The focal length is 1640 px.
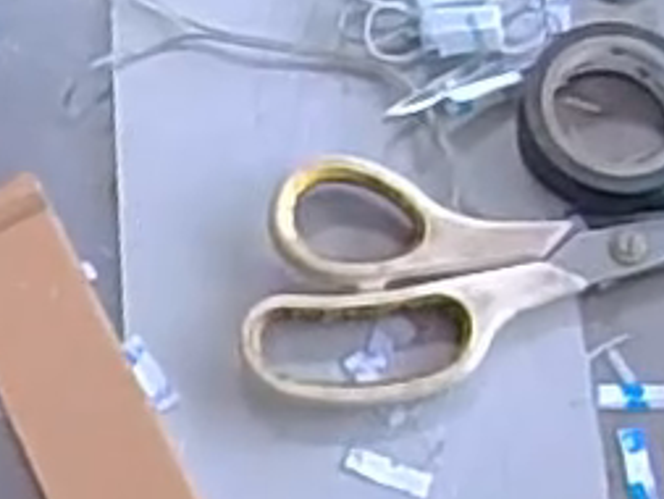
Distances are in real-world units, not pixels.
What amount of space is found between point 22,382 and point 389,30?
0.161 meters

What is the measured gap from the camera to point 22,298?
50.6 cm

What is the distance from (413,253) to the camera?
0.494 metres

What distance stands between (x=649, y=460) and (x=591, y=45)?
0.131 metres

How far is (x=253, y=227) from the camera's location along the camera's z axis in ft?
1.658

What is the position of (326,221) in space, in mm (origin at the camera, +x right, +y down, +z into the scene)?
(-2, -9, 508)

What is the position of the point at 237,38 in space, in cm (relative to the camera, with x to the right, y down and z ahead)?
(-3.1, -6.9, 53.1)

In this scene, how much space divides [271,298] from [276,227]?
23 millimetres

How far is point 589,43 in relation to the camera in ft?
1.696

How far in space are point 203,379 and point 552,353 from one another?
4.15 inches

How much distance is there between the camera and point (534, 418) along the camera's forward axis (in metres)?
0.489

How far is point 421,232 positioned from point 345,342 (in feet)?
0.133

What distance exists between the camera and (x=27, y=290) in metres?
0.507

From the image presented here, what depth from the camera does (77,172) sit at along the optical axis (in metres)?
0.530

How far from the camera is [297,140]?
1.710 feet

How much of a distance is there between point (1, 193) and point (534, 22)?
179 millimetres

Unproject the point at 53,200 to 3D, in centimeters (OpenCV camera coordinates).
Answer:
(-8.9, -1.6, 52.3)

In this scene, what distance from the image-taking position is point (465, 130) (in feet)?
1.698
